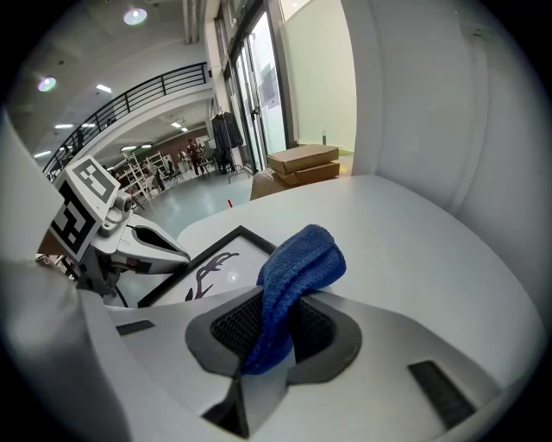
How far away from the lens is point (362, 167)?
1.279 ft

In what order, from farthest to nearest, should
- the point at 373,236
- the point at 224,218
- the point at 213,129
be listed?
the point at 213,129 → the point at 224,218 → the point at 373,236

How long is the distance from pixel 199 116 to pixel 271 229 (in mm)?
5115

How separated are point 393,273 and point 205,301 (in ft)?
0.64

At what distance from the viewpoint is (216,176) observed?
3224mm

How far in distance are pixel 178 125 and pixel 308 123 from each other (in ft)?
15.38

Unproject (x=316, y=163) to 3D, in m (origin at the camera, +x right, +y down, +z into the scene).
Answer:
(0.151, -0.212, 0.453)

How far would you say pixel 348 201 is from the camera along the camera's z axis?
256 mm

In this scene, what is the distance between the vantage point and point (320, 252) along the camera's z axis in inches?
3.86

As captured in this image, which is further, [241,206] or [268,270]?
[241,206]

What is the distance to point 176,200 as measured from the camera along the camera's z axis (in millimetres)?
2486

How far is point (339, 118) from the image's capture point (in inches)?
25.94

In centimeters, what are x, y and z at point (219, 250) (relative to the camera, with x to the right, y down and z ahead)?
(-8.5, 4.5, 18.3)

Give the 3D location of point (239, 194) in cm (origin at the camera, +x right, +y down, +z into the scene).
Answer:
(-61.5, -42.7, 209.3)

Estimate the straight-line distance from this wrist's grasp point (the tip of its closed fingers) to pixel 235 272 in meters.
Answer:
0.06

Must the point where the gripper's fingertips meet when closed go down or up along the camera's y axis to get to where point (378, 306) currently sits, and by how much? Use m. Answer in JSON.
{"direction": "down", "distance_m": 0.035}

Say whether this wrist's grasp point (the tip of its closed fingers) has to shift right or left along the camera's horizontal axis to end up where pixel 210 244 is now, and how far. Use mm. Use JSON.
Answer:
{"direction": "left", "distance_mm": 105}

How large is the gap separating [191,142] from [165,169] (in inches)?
53.00

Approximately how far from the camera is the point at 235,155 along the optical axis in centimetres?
298.2

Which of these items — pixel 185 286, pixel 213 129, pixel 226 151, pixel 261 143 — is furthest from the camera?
pixel 226 151

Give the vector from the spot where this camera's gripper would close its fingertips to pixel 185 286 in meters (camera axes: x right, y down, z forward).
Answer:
(-0.112, 0.033, 0.033)

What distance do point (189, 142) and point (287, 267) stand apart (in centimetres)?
482.5

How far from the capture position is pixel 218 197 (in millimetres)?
2178

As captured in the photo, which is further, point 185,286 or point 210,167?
point 210,167

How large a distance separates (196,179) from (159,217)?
6.173 feet

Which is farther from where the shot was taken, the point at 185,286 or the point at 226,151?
the point at 226,151

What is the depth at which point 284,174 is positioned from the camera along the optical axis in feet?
1.47
